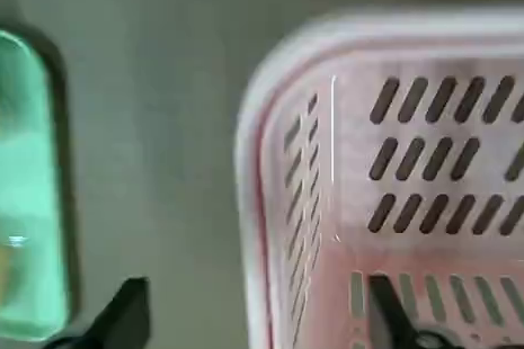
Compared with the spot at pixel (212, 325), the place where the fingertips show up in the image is higher.
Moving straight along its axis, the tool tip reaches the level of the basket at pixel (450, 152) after 142 millimetres.
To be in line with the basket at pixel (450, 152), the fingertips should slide 119 millimetres right.
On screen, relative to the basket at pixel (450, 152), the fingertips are lower.
